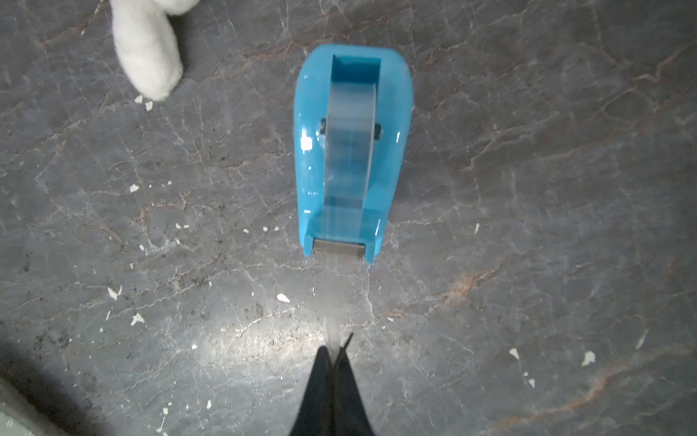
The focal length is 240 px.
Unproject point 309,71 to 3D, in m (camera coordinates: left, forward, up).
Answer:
(0.013, 0.108, 0.060)

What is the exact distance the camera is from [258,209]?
0.160 meters

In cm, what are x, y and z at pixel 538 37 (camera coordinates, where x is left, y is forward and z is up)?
(-11.2, 13.6, 9.4)

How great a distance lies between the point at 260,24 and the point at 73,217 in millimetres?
175

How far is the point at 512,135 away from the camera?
0.144m

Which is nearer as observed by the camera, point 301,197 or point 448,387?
point 301,197

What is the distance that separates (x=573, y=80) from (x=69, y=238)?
1.098ft

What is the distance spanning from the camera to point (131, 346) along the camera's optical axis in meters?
0.181

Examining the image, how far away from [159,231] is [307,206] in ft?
0.364

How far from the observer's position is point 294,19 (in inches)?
5.59

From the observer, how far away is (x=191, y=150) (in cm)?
15.7

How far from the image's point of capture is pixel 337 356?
0.085 meters

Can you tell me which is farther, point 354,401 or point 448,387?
point 448,387

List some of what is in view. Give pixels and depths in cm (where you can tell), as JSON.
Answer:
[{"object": "blue tape dispenser", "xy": [353, 150], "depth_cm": 10.1}, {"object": "clear tape strip", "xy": [331, 302]}]

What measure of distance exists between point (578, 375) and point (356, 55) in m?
0.232

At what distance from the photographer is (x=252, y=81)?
14.8cm

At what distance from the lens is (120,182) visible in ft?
0.534
